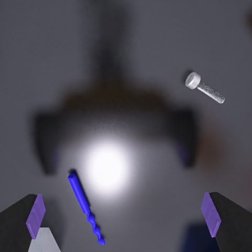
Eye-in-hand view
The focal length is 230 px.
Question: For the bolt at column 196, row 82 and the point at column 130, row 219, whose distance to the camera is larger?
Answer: The point at column 130, row 219

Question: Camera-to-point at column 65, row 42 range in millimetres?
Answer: 94 millimeters

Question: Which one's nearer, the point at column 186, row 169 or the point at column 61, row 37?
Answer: The point at column 61, row 37

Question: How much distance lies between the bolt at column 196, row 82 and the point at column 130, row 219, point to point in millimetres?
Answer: 97 millimeters

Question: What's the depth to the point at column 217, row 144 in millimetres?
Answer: 121 millimeters

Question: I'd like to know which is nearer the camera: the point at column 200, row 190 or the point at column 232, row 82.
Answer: The point at column 232, row 82

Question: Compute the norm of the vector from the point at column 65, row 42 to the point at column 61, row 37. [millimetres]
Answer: 3 millimeters

